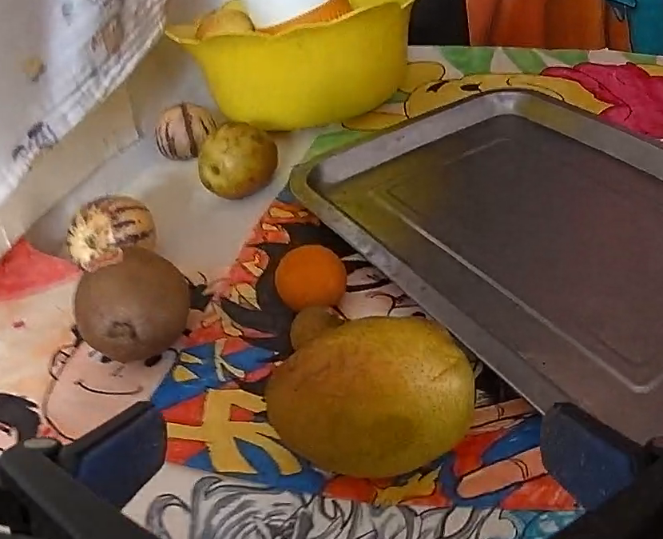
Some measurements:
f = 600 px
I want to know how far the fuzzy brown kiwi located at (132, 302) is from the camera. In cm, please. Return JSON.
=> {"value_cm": 25.0}
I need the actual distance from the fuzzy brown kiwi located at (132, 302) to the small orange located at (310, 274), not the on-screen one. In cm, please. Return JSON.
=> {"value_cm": 8.2}
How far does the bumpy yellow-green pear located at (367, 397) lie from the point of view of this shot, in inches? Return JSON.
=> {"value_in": 7.0}
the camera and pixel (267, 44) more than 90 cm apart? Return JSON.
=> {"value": false}
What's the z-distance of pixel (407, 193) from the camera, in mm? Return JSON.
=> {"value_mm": 358}
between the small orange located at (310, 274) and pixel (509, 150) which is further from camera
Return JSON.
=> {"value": "pixel (509, 150)"}
